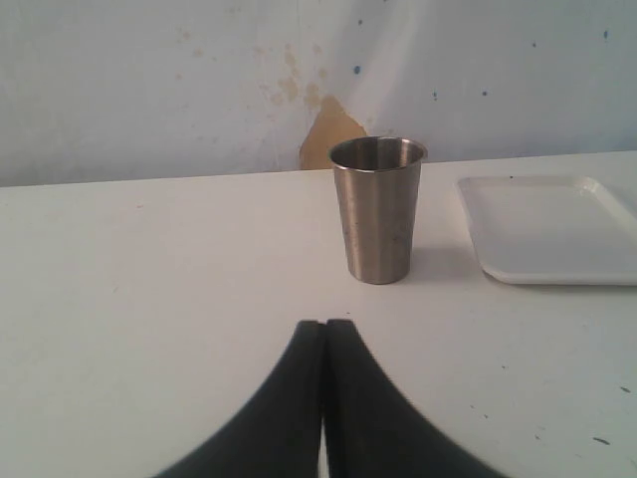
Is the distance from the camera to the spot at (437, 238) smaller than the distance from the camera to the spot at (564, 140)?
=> yes
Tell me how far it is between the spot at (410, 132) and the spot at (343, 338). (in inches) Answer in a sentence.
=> The spot at (410, 132) and the spot at (343, 338) are 27.0 inches apart.
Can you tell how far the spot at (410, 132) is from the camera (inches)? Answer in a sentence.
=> Measured from the camera, the spot at (410, 132) is 29.9 inches away.
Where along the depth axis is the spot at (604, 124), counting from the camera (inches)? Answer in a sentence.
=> The range from the camera to the spot at (604, 124) is 29.5 inches.
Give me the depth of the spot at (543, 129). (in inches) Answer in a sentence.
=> The distance from the camera to the spot at (543, 129) comes out to 29.7 inches.
